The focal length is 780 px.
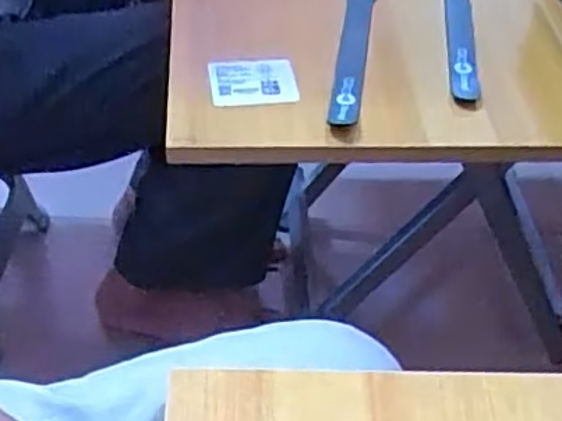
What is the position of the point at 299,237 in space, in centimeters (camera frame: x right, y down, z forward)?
(2.7, 4.2, 116.3)

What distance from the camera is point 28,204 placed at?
1124 mm

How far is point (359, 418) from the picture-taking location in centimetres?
36.2

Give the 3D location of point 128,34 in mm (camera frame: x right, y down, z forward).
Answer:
(-129, -148, 676)

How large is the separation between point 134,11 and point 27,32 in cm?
9.5

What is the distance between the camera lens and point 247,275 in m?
0.926

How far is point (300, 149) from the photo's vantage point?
0.517 meters

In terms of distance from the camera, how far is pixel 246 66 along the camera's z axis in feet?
1.872

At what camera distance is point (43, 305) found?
4.002 ft

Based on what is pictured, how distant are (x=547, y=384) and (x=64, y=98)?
1.609 ft

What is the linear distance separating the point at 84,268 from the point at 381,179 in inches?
18.68

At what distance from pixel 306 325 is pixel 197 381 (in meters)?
0.103

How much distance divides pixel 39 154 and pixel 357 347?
0.428m

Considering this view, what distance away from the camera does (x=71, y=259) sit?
118.4cm

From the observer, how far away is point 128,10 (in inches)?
27.42

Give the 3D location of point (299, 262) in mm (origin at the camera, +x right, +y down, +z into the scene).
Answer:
(26, 76, 1117)

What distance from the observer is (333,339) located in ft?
1.520

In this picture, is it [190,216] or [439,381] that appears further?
[190,216]

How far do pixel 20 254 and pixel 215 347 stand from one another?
0.799 meters

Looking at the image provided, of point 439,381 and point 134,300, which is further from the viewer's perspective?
point 134,300
